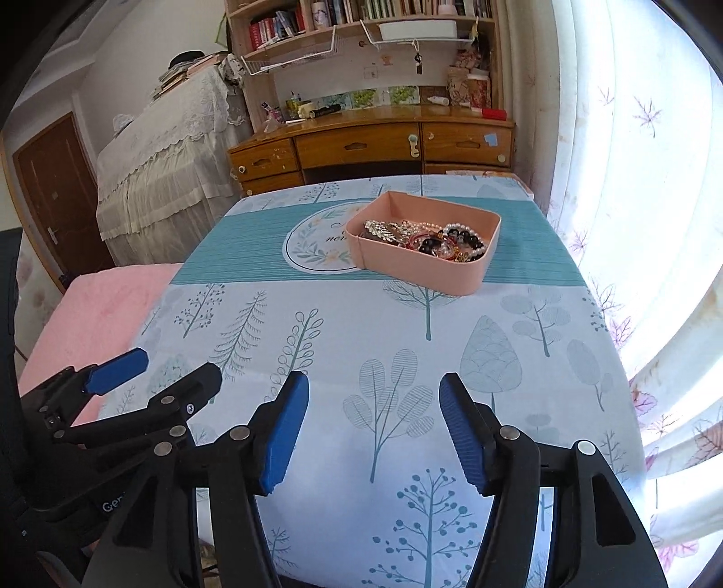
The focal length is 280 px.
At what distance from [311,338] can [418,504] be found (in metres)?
0.19

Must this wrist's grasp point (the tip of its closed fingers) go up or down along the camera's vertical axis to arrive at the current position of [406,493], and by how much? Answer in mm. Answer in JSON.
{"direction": "down", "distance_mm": 98}

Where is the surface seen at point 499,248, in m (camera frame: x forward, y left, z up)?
(0.343, -0.171, 0.085)

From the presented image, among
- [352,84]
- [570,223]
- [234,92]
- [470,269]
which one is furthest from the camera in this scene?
[352,84]

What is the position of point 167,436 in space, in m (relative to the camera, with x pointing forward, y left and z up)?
(0.067, 0.069, -0.042)

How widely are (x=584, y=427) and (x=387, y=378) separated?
0.19 m

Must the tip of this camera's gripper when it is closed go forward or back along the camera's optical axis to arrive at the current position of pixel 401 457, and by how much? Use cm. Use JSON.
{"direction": "forward", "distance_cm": 6.3}

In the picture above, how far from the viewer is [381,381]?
0.787ft

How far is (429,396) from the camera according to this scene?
22.4 centimetres

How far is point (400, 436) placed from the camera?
0.671ft

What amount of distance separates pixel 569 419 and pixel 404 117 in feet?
3.29

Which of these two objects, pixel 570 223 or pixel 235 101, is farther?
pixel 235 101

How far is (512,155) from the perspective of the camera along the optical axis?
0.81 m

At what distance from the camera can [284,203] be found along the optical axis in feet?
1.75

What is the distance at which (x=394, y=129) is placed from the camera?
2.737ft

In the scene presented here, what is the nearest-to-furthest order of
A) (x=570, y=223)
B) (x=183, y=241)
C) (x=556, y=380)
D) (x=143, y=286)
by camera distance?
1. (x=556, y=380)
2. (x=570, y=223)
3. (x=143, y=286)
4. (x=183, y=241)

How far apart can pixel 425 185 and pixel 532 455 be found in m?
0.53

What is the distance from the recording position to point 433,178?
20.47 inches

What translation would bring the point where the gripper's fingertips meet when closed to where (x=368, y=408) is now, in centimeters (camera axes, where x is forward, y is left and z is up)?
(9.5, 0.6, -4.5)

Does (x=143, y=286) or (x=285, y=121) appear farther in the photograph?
(x=285, y=121)

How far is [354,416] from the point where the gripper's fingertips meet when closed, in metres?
0.11

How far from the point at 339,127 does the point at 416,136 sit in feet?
0.94

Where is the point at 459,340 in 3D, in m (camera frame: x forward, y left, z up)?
(0.257, -0.083, -0.028)

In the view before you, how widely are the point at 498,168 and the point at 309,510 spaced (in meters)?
1.10

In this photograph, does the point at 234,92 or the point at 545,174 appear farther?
the point at 234,92

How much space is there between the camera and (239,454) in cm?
6.5

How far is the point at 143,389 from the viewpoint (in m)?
0.26
